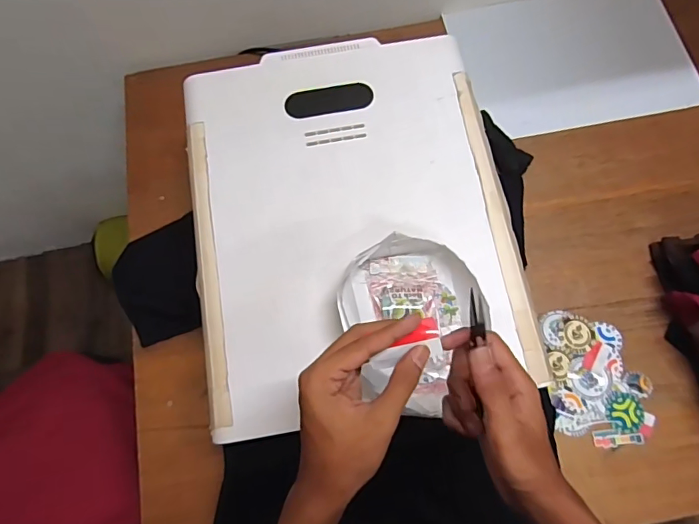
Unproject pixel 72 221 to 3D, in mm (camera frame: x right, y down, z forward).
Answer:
(-1117, -162, 1893)

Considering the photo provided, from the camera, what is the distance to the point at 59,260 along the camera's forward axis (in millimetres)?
1618

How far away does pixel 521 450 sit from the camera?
0.339 metres

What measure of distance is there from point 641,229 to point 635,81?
317mm

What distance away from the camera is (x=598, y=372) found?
69.5 centimetres

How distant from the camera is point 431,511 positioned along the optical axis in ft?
1.804

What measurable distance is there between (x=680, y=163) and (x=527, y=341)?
0.496 m

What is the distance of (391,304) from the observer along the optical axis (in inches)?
21.70

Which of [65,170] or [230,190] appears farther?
[65,170]

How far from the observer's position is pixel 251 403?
551 mm

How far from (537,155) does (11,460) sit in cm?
109.4

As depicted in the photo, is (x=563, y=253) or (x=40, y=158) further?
(x=40, y=158)

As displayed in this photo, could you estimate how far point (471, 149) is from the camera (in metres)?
0.625

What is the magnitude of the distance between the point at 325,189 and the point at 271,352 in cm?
22.0

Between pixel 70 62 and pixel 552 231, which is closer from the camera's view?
pixel 552 231

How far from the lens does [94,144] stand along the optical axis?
1887 millimetres

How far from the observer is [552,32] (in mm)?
907

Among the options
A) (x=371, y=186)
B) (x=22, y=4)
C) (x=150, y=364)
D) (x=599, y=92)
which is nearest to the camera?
(x=371, y=186)

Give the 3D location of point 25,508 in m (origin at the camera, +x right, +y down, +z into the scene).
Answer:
(-0.584, 0.445, 0.847)

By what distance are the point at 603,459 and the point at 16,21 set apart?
2.069m

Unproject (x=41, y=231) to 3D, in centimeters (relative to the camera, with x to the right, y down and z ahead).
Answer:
(-118.6, -11.7, 181.0)

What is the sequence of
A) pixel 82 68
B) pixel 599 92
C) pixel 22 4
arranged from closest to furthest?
pixel 599 92, pixel 22 4, pixel 82 68

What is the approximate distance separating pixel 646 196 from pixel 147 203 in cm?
83.8
